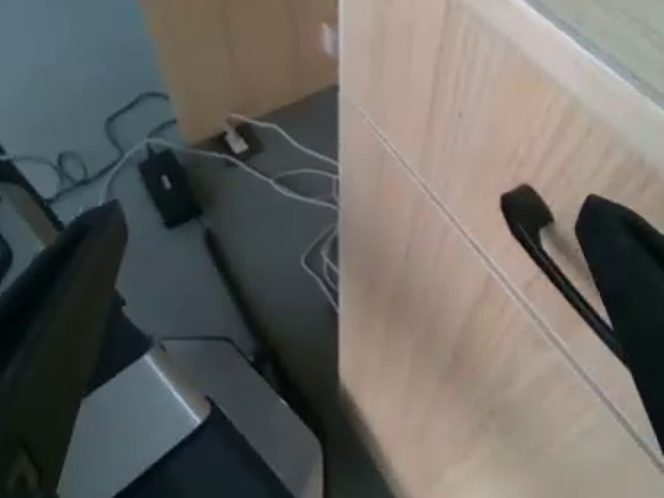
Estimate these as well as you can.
From the viewpoint, the surface at (332, 281) is farther than the surface at (470, 189) by approximately 851 millimeters.
The surface at (72, 146) lies at roughly 1381 millimeters from the camera.
The depth at the surface at (364, 6) is 313 millimeters.
The depth of the surface at (225, 216) is 1271 millimeters.
The Euclidean distance from the surface at (332, 281) to the surface at (470, 189) measures 859 millimeters.
Of the two, the surface at (356, 201) and the surface at (570, 40), the one nearest the camera is the surface at (570, 40).
